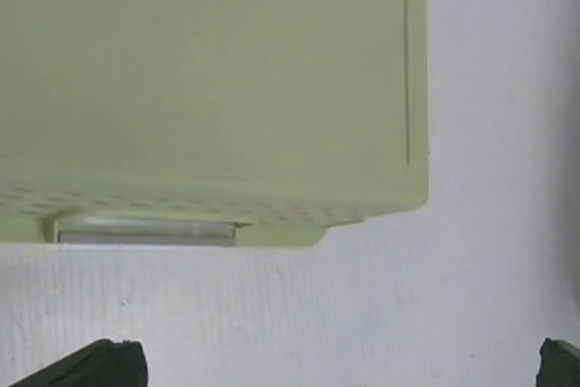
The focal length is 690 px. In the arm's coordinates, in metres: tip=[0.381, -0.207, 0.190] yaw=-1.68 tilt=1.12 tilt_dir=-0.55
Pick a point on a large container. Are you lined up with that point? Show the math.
Large container: pixel (139, 41)
Going straight down, the gripper lands at: (60, 336)
Offset right in the picture ≈ -0.009 m (as if seen from straight overhead; perspective puts the point's pixel right of the landing spot)
Offset up in the picture ≈ 0.094 m
Picture right, in the arm's axes = (cos(yaw), sin(yaw)) = (cos(-1.68), sin(-1.68)) = (-0.109, -0.994)
Picture up, in the arm's axes = (-sin(yaw), cos(yaw)) = (0.994, -0.109)
Move = offset right · picture right + offset up · picture up = -0.009 · (-0.109, -0.994) + 0.094 · (0.994, -0.109) = (0.094, -0.001) m
New position = tip + move = (0.381, -0.207) + (0.094, -0.001) = (0.475, -0.208) m
Length of the move = √(0.094² + (-0.001)²) = 0.094 m
Lined up (within 0.02 m)? 0.094 ≥ 0.02, so no
